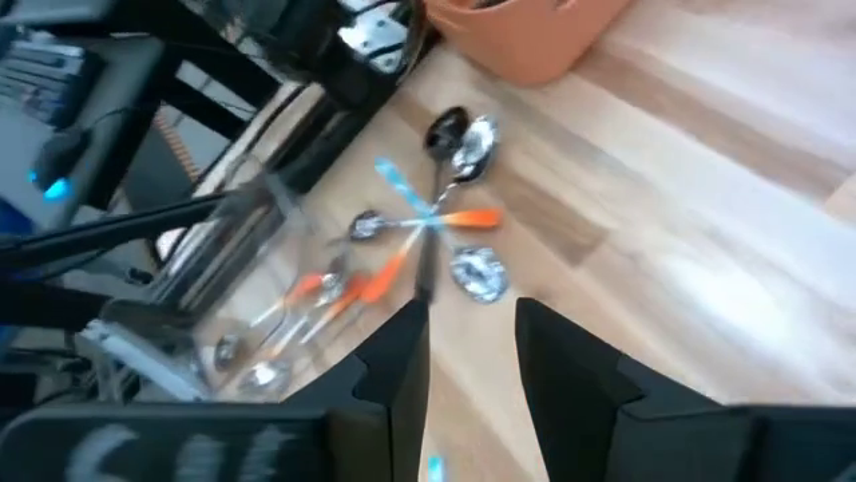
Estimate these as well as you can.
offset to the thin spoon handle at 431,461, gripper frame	left: 0.013 m, then down: 0.227 m, then forward: 0.165 m
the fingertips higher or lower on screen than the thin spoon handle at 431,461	higher
